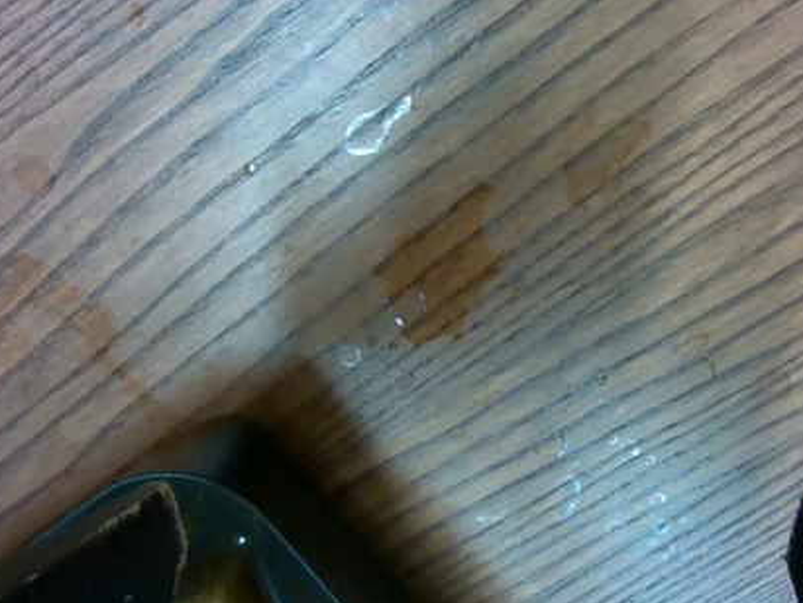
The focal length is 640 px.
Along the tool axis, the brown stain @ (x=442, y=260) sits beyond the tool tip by 8.9 centimetres.
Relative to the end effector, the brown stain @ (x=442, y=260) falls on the left.
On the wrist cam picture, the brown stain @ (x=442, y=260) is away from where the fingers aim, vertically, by 0.5 centimetres up.
